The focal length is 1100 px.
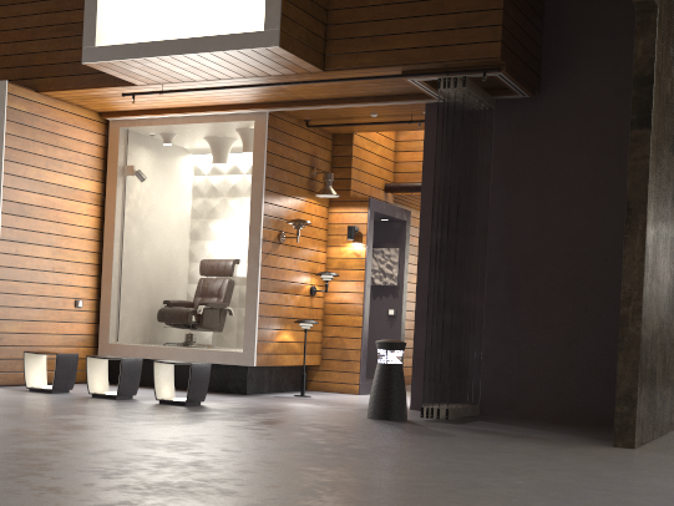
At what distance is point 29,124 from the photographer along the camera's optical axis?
11.3 metres

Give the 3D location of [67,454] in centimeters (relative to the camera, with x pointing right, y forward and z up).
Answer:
(-147, 590, -110)

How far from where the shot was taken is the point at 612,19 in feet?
34.6

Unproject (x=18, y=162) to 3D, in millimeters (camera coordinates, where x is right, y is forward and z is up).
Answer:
(-3257, 11120, 932)

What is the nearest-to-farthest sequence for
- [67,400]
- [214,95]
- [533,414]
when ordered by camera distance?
[67,400]
[533,414]
[214,95]

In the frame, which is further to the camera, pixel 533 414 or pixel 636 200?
pixel 533 414

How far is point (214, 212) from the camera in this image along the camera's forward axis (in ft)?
45.2

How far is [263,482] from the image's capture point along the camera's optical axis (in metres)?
5.29

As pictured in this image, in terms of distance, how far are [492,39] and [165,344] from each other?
5.45m

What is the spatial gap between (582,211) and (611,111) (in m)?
0.93

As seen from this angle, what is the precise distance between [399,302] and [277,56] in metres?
5.29

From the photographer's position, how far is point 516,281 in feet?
35.1

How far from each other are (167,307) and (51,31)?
3435 mm

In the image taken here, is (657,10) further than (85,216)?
No

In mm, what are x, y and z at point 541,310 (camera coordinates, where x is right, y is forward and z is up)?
(1900, 10566, -550)

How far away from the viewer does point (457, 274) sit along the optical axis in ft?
32.0

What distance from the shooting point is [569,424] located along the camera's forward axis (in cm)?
1025

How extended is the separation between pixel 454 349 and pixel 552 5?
3.46m

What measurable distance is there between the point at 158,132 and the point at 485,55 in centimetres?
459

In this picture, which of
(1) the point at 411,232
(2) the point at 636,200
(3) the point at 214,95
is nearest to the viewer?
(2) the point at 636,200

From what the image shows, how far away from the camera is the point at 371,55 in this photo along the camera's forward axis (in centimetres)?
992

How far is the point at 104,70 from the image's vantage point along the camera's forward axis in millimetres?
10276

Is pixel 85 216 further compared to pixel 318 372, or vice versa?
pixel 318 372
